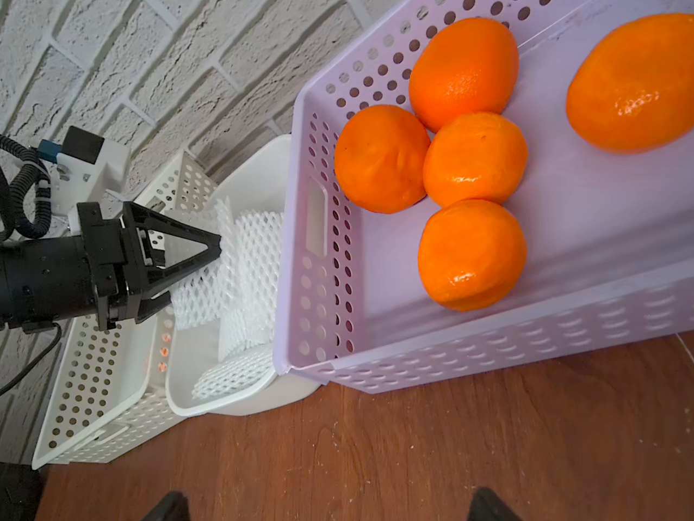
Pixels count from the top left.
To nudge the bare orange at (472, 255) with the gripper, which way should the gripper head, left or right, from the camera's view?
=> right
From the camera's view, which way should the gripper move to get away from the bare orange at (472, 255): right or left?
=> left
